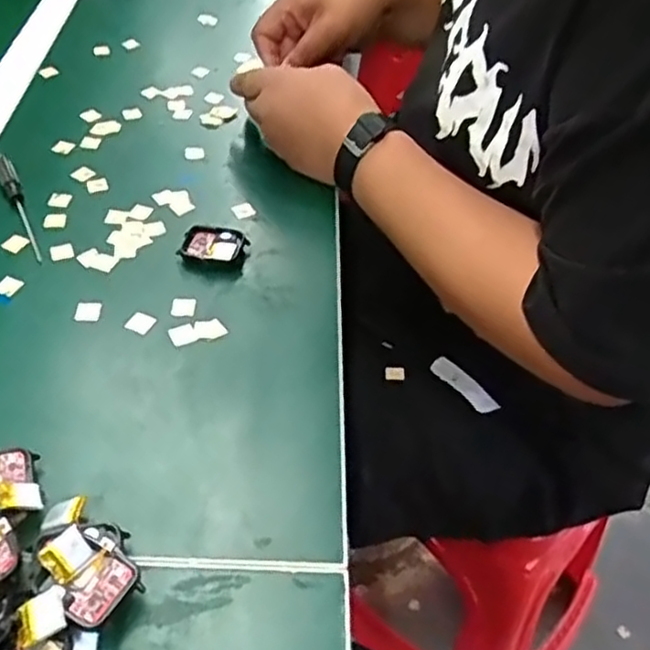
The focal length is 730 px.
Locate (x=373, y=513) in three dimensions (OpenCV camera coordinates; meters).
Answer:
(0.038, 0.149, 0.578)

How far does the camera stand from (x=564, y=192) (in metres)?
0.42

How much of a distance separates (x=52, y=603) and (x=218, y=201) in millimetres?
337

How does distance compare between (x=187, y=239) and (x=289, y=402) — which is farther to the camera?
(x=187, y=239)

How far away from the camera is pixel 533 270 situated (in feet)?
1.46

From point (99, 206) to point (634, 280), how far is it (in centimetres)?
38.6

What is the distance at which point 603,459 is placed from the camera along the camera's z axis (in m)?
0.60

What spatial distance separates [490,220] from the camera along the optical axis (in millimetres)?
486

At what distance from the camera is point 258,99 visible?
22.86 inches

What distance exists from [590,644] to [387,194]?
86.1 centimetres

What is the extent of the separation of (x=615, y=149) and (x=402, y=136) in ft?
0.58

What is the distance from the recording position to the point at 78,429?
0.43 m

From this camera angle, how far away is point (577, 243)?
1.357 feet

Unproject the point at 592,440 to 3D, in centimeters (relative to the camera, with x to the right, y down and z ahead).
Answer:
(21.4, 9.2, 59.3)

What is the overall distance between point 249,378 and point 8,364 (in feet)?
0.51

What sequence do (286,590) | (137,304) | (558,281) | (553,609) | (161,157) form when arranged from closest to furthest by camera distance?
(286,590)
(558,281)
(137,304)
(161,157)
(553,609)

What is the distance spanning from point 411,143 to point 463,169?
44 millimetres

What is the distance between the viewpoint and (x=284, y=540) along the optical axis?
375 millimetres

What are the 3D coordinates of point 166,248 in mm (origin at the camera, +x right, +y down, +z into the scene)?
(-115, -56, 523)

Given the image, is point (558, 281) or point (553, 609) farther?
point (553, 609)

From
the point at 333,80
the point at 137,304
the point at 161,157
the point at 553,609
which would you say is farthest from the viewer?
the point at 553,609

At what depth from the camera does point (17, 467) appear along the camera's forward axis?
0.38 metres

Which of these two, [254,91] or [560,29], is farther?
[254,91]
